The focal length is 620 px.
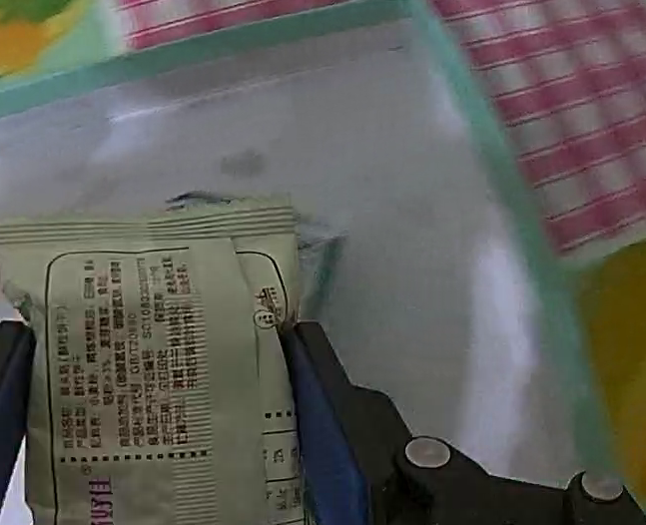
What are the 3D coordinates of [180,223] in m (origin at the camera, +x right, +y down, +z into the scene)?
(-0.028, -0.008, 0.120)

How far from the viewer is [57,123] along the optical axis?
20.9cm

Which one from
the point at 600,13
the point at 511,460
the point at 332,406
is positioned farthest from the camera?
the point at 600,13

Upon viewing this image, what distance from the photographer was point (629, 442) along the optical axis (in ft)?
0.646

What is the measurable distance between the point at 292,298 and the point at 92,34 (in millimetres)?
169

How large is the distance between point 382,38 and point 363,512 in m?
0.186

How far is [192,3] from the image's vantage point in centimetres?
23.3

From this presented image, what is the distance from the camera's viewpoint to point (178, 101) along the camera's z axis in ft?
0.714

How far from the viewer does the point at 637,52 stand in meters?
0.245

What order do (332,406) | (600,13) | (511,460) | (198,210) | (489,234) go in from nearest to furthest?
(332,406)
(198,210)
(511,460)
(489,234)
(600,13)

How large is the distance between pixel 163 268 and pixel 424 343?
112 mm

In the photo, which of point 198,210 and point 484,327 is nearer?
point 198,210

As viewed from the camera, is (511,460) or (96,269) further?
(511,460)

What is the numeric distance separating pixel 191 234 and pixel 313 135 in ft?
0.362

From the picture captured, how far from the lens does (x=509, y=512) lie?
7.9 cm

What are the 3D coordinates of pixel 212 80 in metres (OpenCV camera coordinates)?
(-0.040, -0.067, 0.216)

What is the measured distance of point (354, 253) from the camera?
208mm

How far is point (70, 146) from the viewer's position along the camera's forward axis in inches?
8.32

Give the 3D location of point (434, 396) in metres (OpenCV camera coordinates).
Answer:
(0.038, 0.044, 0.196)

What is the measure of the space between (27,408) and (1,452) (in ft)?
0.050

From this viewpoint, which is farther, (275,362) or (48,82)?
(48,82)

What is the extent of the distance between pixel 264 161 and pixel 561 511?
16.3cm

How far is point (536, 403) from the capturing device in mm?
195
